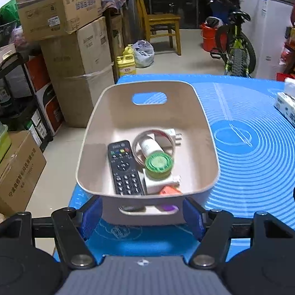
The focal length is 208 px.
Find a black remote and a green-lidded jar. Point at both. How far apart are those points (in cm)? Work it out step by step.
Black remote: at (125, 169), depth ≈ 40.0 cm
Green-lidded jar: at (159, 165), depth ≈ 36.9 cm
Offset in the image plane ≈ 6.3 cm
Depth offset = 40.0 - 36.9 = 3.1 cm
Straight-line distance = √(offset in the image plane² + depth offset²) = √(6.3² + 3.1²) = 7.0 cm
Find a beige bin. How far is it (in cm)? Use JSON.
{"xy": [202, 141], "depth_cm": 37.5}
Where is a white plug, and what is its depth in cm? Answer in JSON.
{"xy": [175, 137], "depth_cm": 44.6}
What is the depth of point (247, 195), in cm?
35.8
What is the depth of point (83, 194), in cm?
39.2
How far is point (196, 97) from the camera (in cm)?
39.7
